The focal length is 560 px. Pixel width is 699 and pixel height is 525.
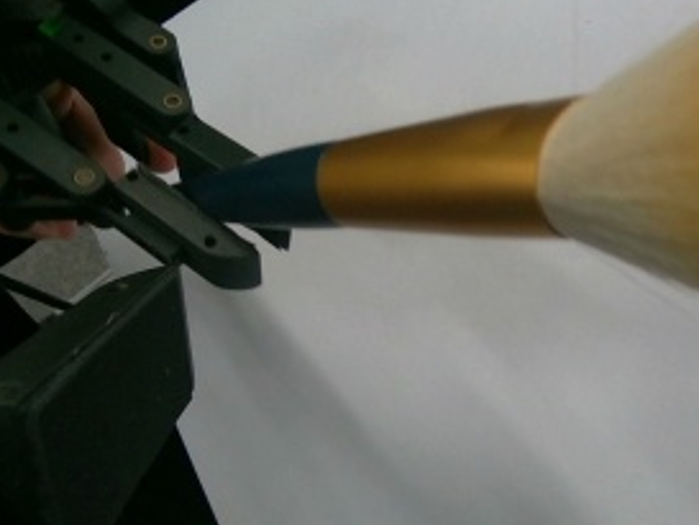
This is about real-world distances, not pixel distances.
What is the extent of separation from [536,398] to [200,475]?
0.15 m

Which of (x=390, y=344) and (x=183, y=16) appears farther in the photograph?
(x=183, y=16)

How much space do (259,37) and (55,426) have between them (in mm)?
392

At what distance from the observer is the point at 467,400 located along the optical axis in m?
0.21

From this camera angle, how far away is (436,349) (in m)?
0.23

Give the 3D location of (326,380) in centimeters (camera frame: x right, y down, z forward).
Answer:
(-0.9, 5.1, 24.4)

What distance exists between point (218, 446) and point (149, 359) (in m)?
0.18

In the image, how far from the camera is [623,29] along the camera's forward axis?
28.0cm

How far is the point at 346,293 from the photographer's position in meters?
0.26

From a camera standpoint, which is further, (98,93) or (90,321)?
(98,93)

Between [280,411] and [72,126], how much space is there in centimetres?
13.9

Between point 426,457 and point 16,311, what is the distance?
1.249ft

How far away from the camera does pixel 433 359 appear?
0.23 metres

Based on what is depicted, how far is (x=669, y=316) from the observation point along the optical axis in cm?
19.7

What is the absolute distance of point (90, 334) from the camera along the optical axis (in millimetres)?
72

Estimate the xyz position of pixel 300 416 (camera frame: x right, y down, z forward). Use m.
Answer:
(-0.020, 0.066, 0.240)

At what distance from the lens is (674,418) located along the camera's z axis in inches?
7.05

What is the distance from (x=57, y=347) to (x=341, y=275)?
0.666 ft

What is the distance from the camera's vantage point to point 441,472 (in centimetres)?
20.3

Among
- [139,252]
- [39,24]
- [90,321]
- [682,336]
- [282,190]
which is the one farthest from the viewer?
[139,252]

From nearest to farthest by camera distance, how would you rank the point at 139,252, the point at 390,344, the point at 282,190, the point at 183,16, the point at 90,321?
the point at 90,321, the point at 282,190, the point at 390,344, the point at 139,252, the point at 183,16

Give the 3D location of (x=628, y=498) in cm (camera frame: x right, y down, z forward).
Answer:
(9.1, 7.7, 17.3)

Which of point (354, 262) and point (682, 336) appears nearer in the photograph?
point (682, 336)
